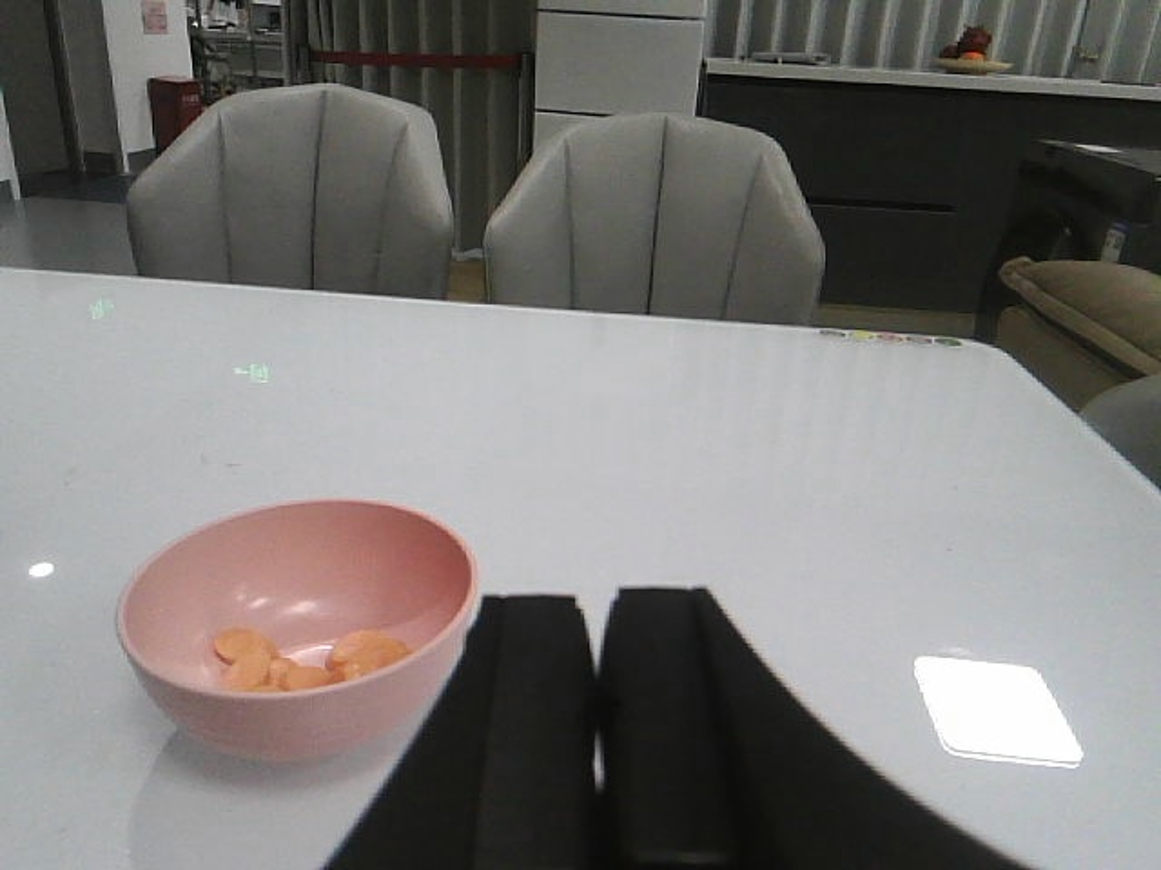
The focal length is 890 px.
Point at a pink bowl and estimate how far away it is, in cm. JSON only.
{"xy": [303, 571], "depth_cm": 40.3}
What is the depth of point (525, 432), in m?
0.64
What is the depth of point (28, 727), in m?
0.35
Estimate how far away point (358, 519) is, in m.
0.41
